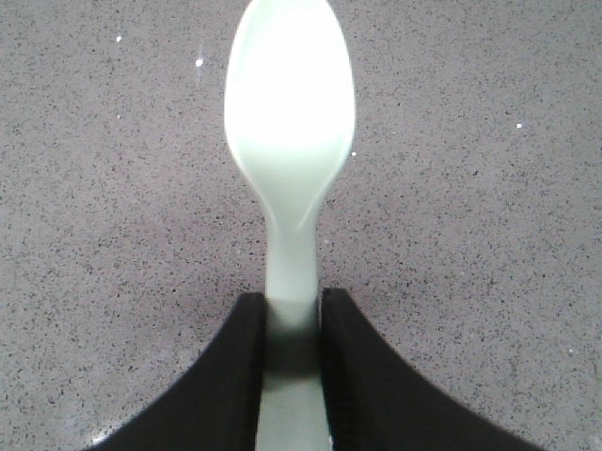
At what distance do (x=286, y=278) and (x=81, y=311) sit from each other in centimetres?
29.2

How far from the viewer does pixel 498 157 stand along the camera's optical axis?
41.6 cm

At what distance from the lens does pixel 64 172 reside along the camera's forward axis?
384 mm

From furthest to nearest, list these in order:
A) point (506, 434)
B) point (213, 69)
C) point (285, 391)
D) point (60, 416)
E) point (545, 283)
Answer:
point (213, 69) > point (545, 283) > point (60, 416) > point (285, 391) > point (506, 434)

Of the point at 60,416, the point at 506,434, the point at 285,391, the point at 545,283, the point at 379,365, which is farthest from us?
the point at 545,283

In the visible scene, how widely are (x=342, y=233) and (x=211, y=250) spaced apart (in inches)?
4.26

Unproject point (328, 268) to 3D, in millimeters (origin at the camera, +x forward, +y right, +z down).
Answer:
(376, 30, 51)

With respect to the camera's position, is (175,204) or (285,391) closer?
(285,391)

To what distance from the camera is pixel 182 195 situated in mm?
386

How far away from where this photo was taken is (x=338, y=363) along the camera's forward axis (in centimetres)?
9.1

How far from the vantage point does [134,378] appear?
34.4cm

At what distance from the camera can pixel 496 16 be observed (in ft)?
1.512

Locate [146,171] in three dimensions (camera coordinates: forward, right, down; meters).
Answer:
(0.390, -0.121, -0.028)

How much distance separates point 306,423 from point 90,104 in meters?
0.364

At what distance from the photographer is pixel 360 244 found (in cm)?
38.4

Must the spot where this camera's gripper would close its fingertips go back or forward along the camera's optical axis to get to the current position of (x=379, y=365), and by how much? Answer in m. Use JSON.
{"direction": "back", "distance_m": 0.038}

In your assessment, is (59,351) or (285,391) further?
(59,351)

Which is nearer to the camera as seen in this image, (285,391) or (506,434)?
(506,434)

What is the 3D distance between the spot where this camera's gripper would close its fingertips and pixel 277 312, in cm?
0.8

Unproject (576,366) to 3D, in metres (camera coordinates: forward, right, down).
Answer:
(0.368, 0.222, 0.126)

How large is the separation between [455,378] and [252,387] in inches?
12.61

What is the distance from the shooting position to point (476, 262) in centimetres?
38.6

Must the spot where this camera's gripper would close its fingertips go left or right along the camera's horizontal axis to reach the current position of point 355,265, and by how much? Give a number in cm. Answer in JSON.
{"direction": "right", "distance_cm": 5.1}

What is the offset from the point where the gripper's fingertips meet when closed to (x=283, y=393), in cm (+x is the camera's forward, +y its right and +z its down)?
(-0.5, -0.2, 1.6)

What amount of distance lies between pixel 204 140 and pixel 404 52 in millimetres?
206

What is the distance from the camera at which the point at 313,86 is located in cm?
11.7

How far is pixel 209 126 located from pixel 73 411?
242 mm
